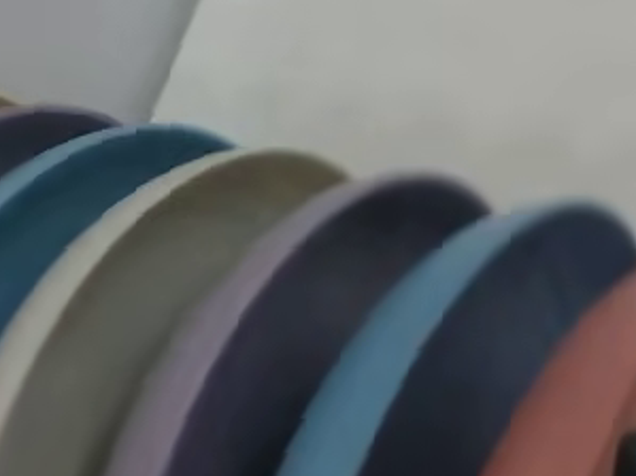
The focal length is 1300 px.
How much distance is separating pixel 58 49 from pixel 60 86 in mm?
14

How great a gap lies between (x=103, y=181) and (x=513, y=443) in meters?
0.13

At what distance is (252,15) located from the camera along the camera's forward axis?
1.760ft

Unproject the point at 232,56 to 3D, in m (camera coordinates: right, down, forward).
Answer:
(-0.035, -0.075, 0.532)

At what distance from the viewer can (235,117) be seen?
0.52 m

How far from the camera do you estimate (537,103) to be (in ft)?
1.58

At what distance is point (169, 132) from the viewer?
325 millimetres

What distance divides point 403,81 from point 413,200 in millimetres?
222

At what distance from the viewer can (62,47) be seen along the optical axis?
488 mm

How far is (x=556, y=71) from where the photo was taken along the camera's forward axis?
0.48 metres

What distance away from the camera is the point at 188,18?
543mm

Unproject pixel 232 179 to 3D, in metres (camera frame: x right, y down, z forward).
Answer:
(-0.020, -0.014, 0.300)

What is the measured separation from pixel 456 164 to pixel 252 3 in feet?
0.40

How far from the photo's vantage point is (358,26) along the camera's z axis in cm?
51.8

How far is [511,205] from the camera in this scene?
1.531ft

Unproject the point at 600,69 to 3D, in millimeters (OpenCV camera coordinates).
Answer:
(102, -61, 477)
